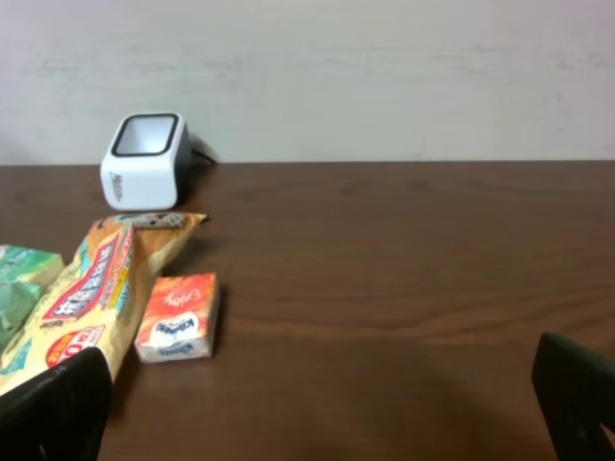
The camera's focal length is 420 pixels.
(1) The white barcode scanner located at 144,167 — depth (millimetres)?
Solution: About 479 mm.
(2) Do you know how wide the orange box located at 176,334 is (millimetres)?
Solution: About 53 mm.
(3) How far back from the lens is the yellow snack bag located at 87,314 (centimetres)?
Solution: About 29.6 cm.
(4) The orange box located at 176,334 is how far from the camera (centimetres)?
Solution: About 29.3 cm.
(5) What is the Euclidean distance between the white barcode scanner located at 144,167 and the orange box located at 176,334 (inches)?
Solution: About 10.1 in.
